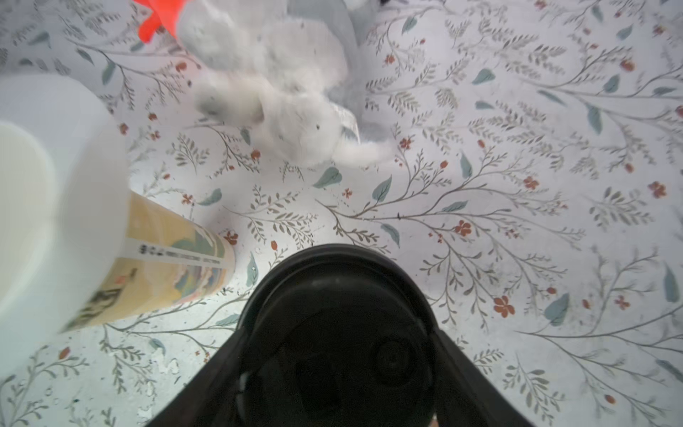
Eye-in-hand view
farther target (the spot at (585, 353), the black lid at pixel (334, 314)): The spot at (585, 353)
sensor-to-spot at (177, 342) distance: 23.1 cm
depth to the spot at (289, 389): 8.8 cm
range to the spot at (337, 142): 21.5 cm
